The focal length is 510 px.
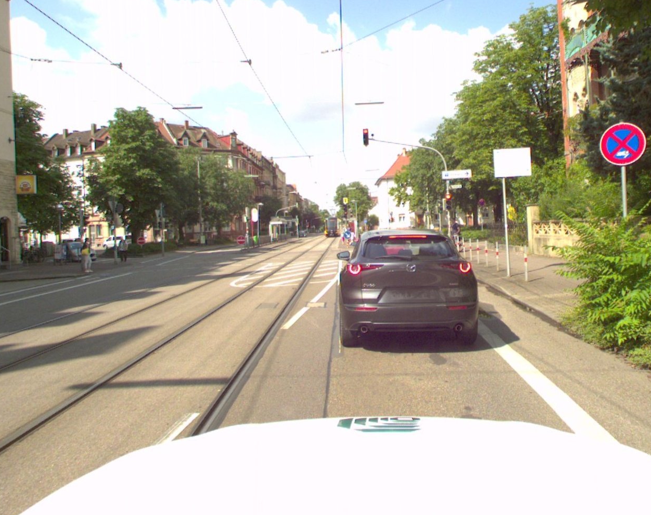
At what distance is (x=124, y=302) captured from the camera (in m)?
12.5

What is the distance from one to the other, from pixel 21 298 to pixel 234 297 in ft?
26.1

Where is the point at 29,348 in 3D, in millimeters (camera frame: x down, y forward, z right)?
(1255, 7821, -4175)

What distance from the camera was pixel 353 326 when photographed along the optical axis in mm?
6118

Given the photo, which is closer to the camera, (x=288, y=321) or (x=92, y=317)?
(x=288, y=321)

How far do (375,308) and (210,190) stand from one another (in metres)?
60.3

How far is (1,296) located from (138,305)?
28.3ft

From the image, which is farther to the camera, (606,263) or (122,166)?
(122,166)

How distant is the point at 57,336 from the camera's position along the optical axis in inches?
340

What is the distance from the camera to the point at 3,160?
1151 inches

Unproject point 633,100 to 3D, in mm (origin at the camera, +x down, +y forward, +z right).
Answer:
(-3081, 9406, 6186)

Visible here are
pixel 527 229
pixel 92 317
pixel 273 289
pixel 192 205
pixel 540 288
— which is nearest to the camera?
pixel 92 317

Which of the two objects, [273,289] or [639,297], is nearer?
[639,297]

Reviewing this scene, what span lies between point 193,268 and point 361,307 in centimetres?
1983

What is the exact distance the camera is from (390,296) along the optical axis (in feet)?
20.1

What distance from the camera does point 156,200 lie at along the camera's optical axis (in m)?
48.7

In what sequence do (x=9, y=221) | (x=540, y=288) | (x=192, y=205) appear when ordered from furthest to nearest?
(x=192, y=205) > (x=9, y=221) > (x=540, y=288)

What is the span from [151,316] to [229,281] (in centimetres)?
647

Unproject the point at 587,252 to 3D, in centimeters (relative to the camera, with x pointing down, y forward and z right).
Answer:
(-7, 669, 363)

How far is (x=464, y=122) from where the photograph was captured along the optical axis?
118ft

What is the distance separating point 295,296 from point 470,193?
34168 mm

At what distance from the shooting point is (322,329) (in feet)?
26.2

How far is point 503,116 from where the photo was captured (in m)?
29.7
